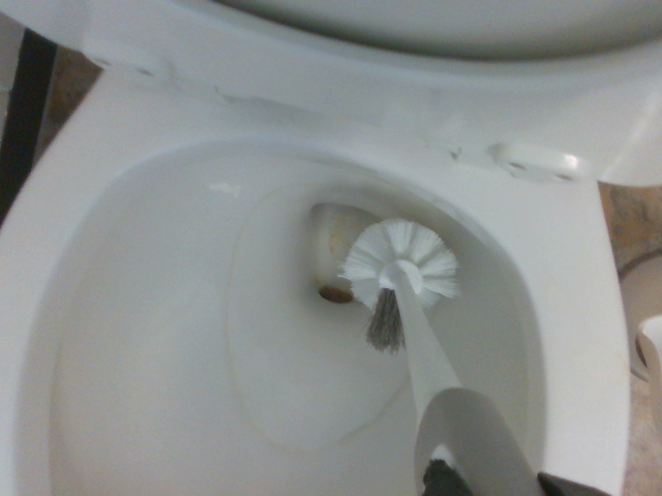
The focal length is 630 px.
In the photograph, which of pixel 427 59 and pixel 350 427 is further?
pixel 350 427

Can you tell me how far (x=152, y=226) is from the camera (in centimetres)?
41.8

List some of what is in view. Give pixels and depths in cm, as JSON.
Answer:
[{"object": "bowl", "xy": [154, 340], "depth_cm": 45.6}]

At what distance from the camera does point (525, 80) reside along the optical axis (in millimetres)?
211

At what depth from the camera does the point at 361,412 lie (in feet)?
1.619

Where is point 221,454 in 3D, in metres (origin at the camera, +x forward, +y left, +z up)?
(0.483, 0.084, -0.163)

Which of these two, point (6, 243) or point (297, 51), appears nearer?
point (297, 51)

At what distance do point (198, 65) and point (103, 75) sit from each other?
0.105m

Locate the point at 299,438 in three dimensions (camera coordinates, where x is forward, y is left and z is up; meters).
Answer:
(0.496, 0.026, -0.155)

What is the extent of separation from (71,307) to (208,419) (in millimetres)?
156

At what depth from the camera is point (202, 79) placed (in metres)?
0.275

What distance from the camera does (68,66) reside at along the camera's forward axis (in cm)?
69.6

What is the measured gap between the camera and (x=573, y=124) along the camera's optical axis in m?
0.229

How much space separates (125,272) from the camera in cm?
41.7

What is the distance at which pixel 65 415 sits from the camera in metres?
0.398

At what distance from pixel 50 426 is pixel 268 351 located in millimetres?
181

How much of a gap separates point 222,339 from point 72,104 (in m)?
0.357

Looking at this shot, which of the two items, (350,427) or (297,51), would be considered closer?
(297,51)
